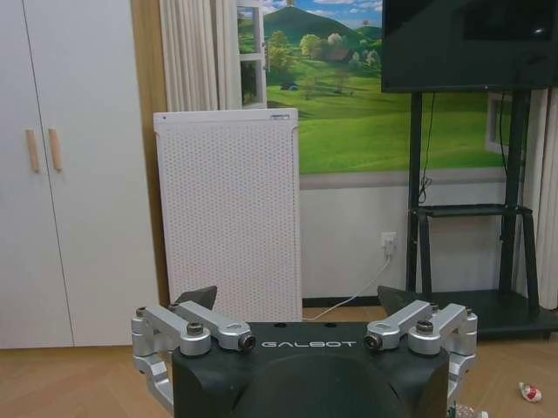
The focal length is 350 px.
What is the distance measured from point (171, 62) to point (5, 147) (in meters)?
0.79

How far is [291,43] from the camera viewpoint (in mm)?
1769

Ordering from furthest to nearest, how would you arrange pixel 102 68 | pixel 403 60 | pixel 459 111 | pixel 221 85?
pixel 459 111
pixel 221 85
pixel 403 60
pixel 102 68

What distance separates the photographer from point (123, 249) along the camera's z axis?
4.733 ft

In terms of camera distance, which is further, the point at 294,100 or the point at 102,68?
the point at 294,100

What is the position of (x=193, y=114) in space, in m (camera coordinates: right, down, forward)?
(-0.335, -0.381, 1.313)

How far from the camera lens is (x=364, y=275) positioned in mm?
1981

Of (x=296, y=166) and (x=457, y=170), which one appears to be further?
(x=457, y=170)

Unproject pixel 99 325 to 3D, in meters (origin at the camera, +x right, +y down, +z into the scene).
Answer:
(-0.799, 0.493, 1.506)

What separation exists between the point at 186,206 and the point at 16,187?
2.348 feet

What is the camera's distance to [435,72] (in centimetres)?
153.7

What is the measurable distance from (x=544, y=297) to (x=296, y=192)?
5.006 ft

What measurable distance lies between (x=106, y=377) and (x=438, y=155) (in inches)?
75.72

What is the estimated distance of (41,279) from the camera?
1.47m

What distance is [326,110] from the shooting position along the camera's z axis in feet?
5.98

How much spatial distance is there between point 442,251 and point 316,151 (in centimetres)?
92.2

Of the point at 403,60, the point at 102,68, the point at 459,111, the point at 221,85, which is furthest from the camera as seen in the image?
the point at 459,111

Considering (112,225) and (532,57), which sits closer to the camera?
(112,225)

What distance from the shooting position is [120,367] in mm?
1487

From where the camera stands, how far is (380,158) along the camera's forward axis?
1864mm

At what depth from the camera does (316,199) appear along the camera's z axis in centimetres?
190.9

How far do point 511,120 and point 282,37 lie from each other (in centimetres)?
125.0

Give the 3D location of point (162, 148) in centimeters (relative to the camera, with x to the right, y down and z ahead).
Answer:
(-46.2, -25.6, 134.0)
